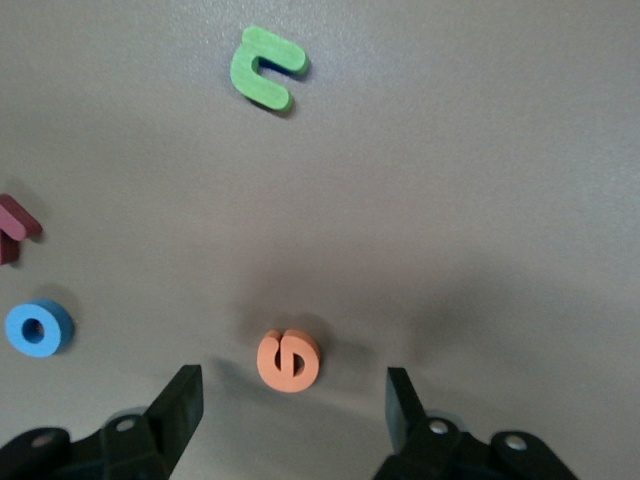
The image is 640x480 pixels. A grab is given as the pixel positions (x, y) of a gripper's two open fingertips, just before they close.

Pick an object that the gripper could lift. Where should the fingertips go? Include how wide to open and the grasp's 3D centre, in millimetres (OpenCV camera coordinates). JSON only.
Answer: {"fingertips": [[212, 44], [327, 100]], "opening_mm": 48, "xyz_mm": [-20, -63, 142]}

